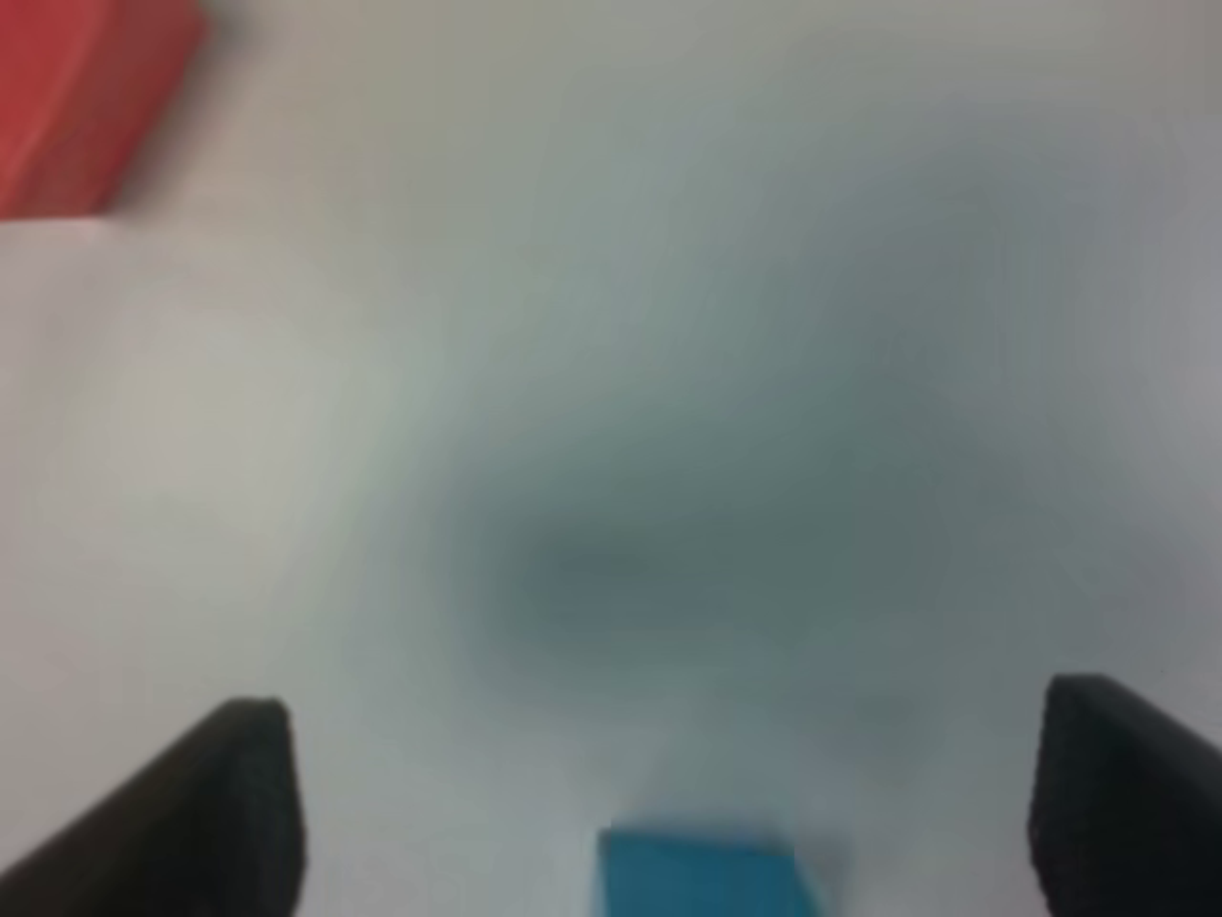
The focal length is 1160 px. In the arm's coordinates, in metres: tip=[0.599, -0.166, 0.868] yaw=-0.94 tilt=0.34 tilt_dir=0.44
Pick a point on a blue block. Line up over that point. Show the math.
Blue block: at (655, 877)
Where the gripper would land: (575, 583)
Gap right in the picture ≈ 0.015 m
Gap up in the picture ≈ -0.056 m
Picture right, in the arm's axes = (cos(yaw), sin(yaw)) = (cos(-0.94), sin(-0.94)) = (0.590, -0.808)
Picture up, in the arm's axes = (-sin(yaw), cos(yaw)) = (0.808, 0.590)
Move = gap right × picture right + gap up × picture up = 0.015 × (0.590, -0.808) + (-0.056) × (0.808, 0.590) = (-0.036, -0.045) m
Goal = tip + move = (0.599, -0.166) + (-0.036, -0.045) = (0.563, -0.211) m
Distance to move = √((-0.036)² + (-0.045)²) = 0.058 m
Lined up already (within 0.02 m)? 0.058 ≥ 0.02, so no
